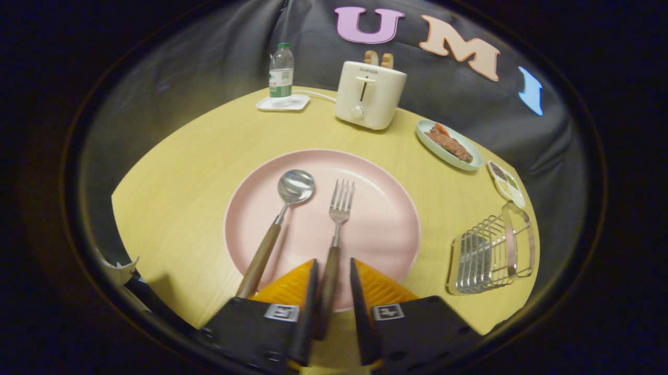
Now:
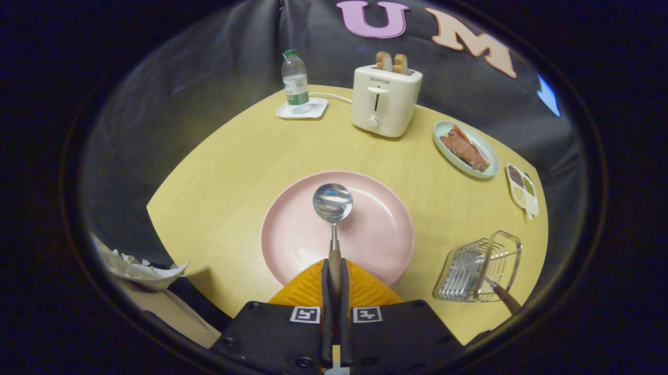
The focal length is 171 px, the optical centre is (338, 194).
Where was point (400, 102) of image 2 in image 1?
[386, 94]
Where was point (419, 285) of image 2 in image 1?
[426, 281]
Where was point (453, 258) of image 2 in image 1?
[459, 245]
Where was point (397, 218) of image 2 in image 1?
[395, 201]
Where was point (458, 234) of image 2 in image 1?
[455, 223]
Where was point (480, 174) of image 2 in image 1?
[467, 165]
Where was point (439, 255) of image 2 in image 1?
[440, 246]
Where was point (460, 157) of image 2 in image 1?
[445, 149]
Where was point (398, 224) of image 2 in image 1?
[393, 210]
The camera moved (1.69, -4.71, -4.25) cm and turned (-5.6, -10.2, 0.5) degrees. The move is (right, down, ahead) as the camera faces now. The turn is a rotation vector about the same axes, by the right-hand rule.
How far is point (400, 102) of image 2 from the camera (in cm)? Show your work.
Match in image 1: (386, 94)
Lens distortion: too large to triangulate
Estimated depth ≈ 26.0 cm
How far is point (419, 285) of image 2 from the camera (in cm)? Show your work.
Match in image 1: (426, 281)
Lens distortion: too large to triangulate
Estimated depth ≈ 19.1 cm
